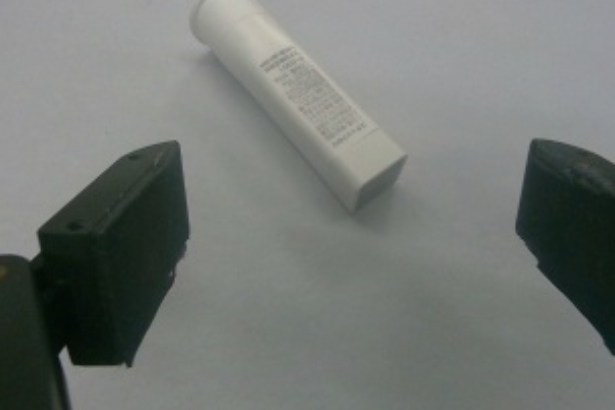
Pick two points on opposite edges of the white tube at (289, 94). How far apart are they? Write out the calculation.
Real size ~ 2.1 cm
Opposite edges: (268, 113), (319, 69)
Size in the image = sqrt((319 - 268)**2 + (113 - 69)**2) = 67 px
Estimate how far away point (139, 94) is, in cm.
15.8
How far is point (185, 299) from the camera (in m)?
0.12
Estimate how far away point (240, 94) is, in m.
0.16
